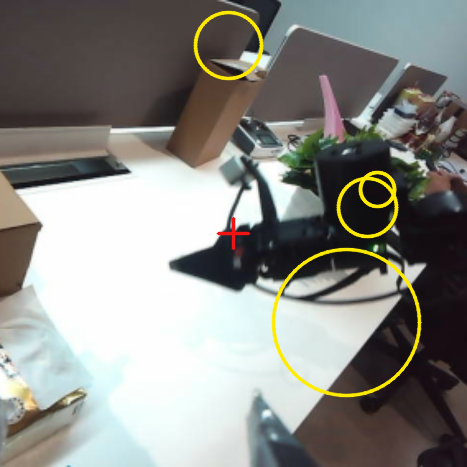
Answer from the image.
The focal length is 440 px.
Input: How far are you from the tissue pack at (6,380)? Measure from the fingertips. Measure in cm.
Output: 37.0 centimetres
